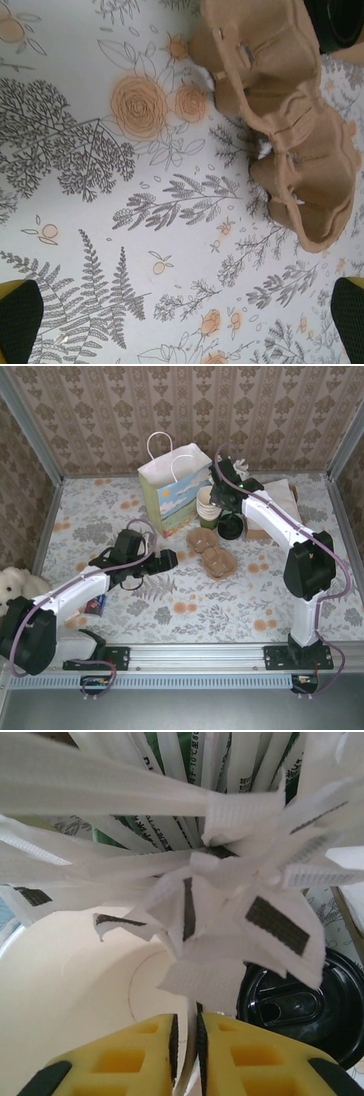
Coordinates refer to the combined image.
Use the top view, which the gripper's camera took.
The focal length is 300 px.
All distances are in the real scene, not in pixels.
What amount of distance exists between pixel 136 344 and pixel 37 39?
0.605 feet

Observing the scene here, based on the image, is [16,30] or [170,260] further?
[170,260]

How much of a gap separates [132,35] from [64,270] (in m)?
0.146

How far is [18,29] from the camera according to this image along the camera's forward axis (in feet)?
0.490

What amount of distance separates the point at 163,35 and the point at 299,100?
10.5 cm

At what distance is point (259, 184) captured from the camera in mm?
257

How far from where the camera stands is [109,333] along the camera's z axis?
0.575 ft

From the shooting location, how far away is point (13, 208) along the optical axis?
0.482ft

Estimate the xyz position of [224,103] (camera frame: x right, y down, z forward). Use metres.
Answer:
(0.031, -0.056, 0.215)

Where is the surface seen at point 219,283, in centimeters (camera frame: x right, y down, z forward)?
(2.8, 7.8, 22.8)

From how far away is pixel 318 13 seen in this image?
0.245 metres

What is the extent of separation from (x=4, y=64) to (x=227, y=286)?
20.4 centimetres

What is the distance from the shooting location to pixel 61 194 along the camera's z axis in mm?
161

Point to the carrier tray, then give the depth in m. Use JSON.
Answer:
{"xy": [286, 128], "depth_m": 0.210}

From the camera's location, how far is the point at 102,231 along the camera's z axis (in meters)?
0.174

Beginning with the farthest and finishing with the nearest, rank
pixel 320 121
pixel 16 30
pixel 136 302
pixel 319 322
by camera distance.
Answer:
pixel 319 322, pixel 320 121, pixel 136 302, pixel 16 30

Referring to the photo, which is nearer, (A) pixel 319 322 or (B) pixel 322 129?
(B) pixel 322 129

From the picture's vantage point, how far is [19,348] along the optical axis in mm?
83
